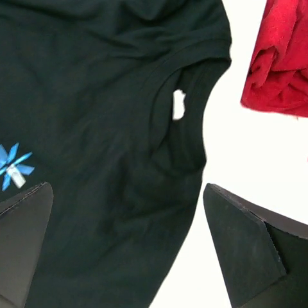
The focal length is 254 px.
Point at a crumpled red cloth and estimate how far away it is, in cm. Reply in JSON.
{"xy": [289, 58], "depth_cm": 26.1}
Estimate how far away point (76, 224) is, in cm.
30.5
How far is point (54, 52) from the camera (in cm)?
30.0
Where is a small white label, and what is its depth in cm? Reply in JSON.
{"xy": [178, 104], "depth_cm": 29.7}
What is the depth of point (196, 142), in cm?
29.6
